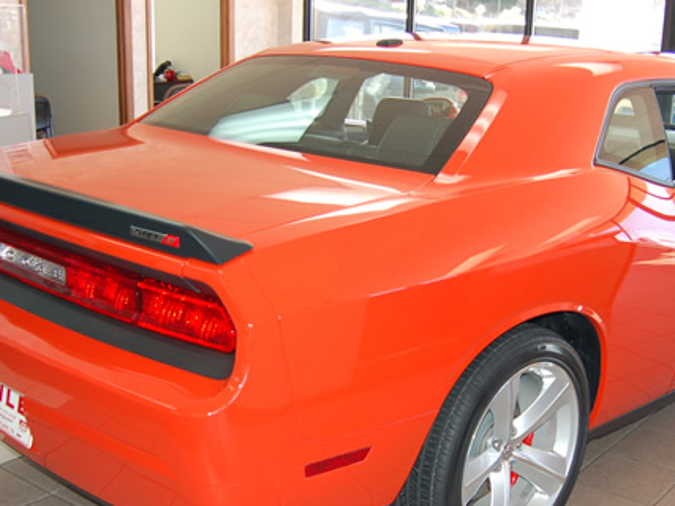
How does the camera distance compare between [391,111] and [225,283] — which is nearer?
[225,283]

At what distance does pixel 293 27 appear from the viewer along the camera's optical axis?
35.7 ft

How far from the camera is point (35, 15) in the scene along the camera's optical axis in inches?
404

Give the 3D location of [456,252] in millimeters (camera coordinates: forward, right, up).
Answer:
(2359, 291, 2)

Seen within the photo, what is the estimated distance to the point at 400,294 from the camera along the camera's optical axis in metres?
2.20

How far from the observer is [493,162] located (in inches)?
104

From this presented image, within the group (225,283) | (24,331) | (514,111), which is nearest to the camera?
(225,283)

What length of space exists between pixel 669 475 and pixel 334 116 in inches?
69.5

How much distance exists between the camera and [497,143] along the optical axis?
8.79 feet

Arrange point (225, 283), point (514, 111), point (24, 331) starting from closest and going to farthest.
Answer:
point (225, 283)
point (24, 331)
point (514, 111)

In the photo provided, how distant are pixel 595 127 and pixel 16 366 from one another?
1777 mm

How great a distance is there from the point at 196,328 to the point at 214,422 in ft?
0.74

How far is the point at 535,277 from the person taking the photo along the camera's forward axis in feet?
8.39

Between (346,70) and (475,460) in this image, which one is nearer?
(475,460)

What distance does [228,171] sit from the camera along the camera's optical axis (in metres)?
2.63

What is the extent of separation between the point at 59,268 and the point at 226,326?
540 millimetres

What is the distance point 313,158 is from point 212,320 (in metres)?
0.89

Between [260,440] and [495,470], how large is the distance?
0.92 m

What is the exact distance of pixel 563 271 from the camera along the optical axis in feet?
8.67

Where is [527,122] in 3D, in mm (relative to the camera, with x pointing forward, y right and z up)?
(2775, 547, 376)

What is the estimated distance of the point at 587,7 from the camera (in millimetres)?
8860

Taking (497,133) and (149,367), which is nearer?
(149,367)

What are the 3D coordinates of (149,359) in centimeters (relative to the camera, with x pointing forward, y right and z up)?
(208, -40, -23)
